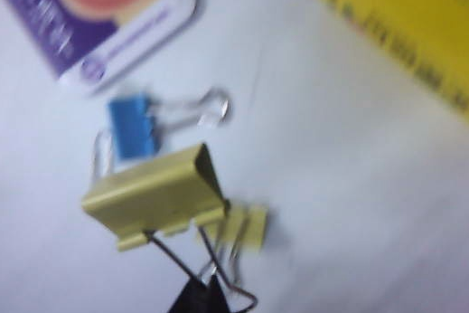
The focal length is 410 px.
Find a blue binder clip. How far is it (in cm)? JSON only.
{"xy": [135, 115], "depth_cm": 16.9}
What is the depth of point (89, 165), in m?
0.18
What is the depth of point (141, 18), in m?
0.17
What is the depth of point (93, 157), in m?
0.18
